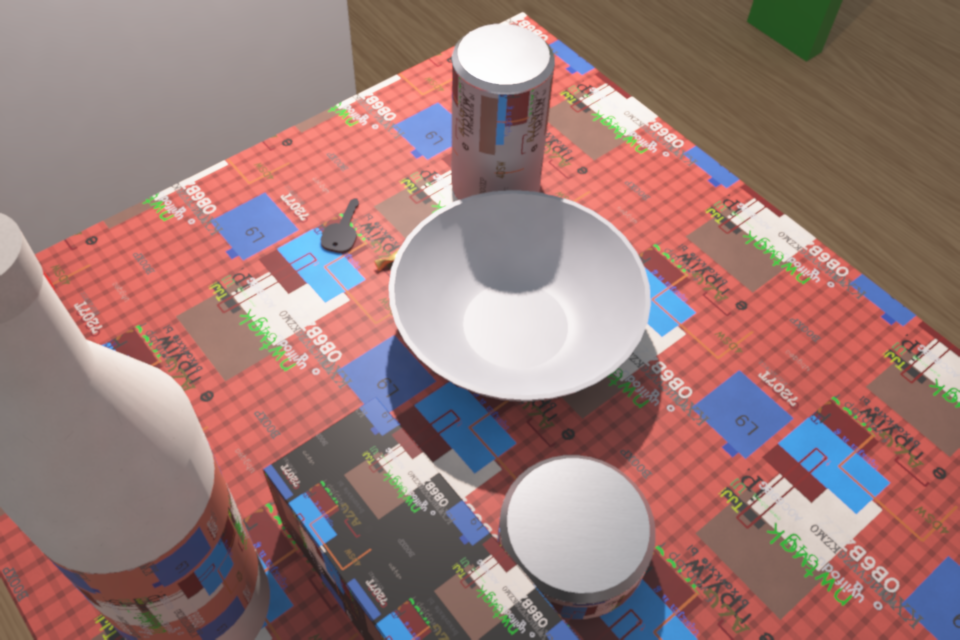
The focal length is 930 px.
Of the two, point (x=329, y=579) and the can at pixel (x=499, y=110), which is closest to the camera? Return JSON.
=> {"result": "point (x=329, y=579)"}
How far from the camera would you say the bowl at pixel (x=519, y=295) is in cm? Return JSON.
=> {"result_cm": 62.7}
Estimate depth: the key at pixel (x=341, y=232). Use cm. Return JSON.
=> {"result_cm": 65.5}
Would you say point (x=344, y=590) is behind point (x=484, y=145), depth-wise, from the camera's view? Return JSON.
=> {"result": false}
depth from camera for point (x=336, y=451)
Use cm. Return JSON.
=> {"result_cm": 48.1}
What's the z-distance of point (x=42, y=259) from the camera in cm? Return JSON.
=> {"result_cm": 63.8}
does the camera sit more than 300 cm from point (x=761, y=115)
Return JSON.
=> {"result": false}
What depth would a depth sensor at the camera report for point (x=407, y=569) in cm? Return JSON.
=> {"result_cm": 44.6}
